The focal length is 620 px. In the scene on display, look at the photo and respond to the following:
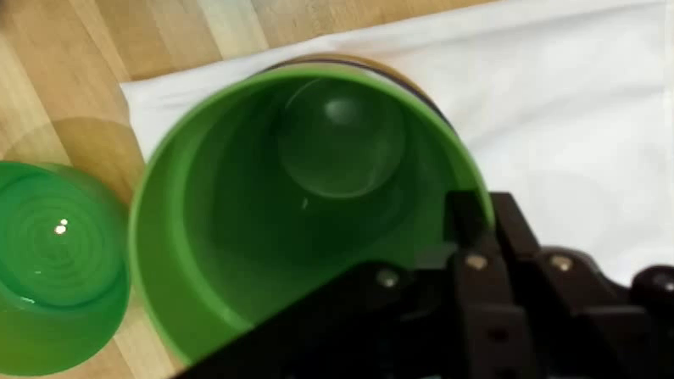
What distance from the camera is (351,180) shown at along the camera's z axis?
0.268 metres

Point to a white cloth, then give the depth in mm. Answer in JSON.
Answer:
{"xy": [576, 118], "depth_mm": 345}

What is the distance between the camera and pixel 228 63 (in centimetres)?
34.6

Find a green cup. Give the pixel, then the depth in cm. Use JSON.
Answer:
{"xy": [229, 203], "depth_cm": 22.4}

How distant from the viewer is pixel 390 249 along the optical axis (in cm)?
23.0

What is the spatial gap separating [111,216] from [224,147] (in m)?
0.173

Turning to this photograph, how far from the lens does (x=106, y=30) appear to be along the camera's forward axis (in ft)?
1.166

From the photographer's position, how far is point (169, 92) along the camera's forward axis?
35.0 cm

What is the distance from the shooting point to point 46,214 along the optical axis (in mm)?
374

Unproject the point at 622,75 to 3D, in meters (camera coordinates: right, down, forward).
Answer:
(0.160, -0.063, 0.336)

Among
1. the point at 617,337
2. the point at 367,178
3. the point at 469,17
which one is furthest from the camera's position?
the point at 469,17

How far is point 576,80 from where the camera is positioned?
33.8cm

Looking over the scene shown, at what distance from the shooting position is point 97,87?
0.363 metres

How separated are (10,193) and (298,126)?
0.673 ft

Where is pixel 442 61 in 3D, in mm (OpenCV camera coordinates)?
(59, -71, 338)

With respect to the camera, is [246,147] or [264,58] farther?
[264,58]

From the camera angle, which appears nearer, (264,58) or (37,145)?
(264,58)

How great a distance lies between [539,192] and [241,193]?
7.82 inches

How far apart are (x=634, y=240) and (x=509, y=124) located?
106 millimetres

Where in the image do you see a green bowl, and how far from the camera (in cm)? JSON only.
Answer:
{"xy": [13, 272], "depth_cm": 38.7}
